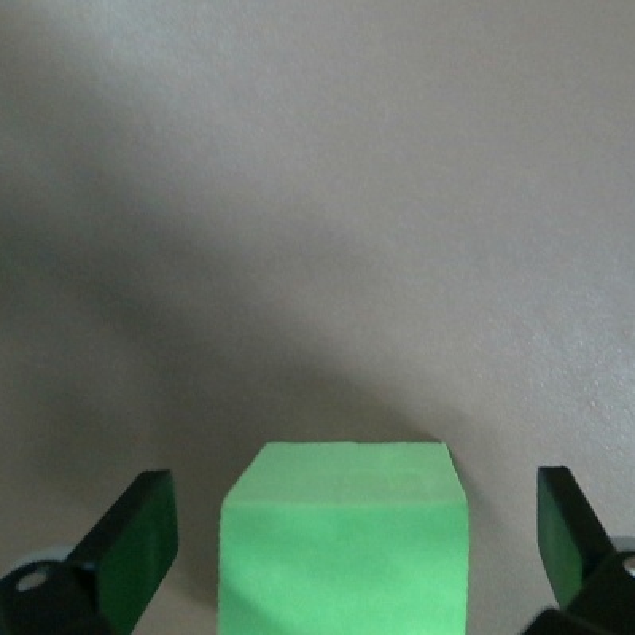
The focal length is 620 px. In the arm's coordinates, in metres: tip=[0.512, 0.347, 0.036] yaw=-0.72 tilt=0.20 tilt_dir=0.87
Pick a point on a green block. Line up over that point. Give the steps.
Green block: at (346, 541)
Spot straight below the gripper: (358, 479)
Error right in the picture ≈ -0.002 m
Error up in the picture ≈ -0.010 m
Picture right, in the arm's axes = (cos(yaw), sin(yaw)) = (cos(-0.72), sin(-0.72)) = (0.752, -0.659)
Picture up, in the arm's axes = (-sin(yaw), cos(yaw)) = (0.659, 0.752)
Move = error right * picture right + error up * picture up = -0.002 * (0.752, -0.659) + (-0.010) * (0.659, 0.752) = (-0.008, -0.006) m
Target = tip + move = (0.512, 0.347) + (-0.008, -0.006) = (0.504, 0.341) m
Distance to move = sqrt((-0.008)^2 + (-0.006)^2) = 0.010 m
Lined up before the move (within 0.02 m)? 0.010 < 0.02, so yes
